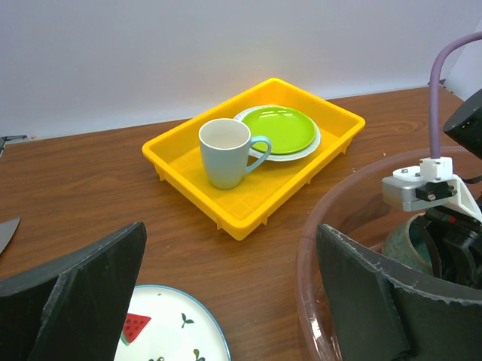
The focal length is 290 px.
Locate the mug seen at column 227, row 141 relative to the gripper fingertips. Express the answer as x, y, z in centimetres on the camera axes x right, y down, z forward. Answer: -2.4, -9.6, 35.2
